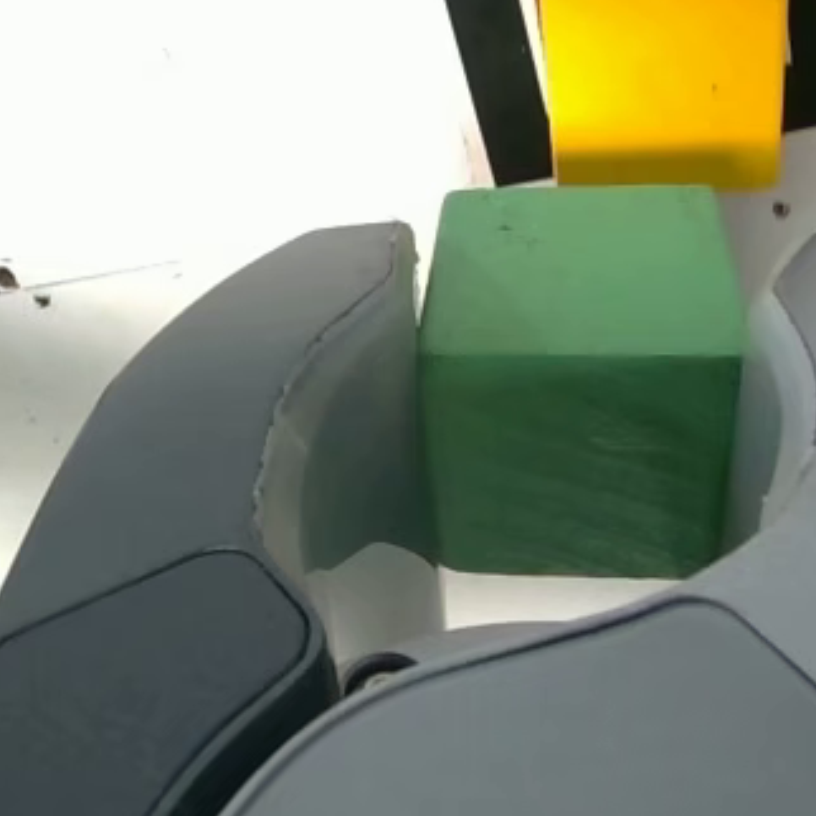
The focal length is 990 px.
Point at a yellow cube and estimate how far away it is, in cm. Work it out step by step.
Location: (660, 13)
Endpoints: (546, 49), (784, 49)
Apparent size = 784 - 546 = 238 px
Actual size ≈ 3.9 cm
Depth = focal length * actual size / apparent size = 990 * 3.9 / 238 = 16.2 cm
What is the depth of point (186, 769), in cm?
6.2
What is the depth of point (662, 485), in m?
0.114
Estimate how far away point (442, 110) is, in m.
0.263
